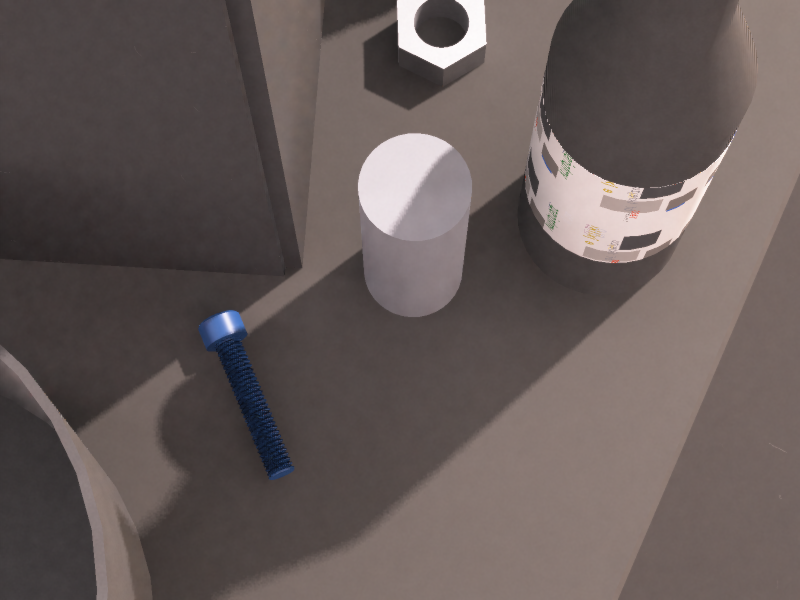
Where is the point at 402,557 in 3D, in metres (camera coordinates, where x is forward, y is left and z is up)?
(0.585, -0.001, -0.089)

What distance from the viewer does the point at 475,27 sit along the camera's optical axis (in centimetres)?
62.1

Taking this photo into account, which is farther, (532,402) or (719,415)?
(719,415)

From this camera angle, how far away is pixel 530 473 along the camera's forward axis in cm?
59.3

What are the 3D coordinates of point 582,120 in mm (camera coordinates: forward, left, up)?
(478, -52, 51)

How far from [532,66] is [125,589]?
9.97 inches

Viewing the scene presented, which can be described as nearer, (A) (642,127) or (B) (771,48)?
(A) (642,127)

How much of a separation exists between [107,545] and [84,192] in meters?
0.120

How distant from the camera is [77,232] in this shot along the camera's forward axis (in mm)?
578

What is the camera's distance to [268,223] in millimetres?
555

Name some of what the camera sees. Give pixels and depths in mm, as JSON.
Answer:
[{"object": "nut", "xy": [436, 58], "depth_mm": 618}]

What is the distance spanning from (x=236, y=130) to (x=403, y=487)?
6.64 inches

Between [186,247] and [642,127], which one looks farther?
[186,247]

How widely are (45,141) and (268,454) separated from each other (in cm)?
14.6

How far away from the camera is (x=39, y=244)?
59.4 cm

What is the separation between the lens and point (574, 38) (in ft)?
1.545

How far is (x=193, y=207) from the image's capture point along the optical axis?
544 mm

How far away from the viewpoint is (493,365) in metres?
0.604
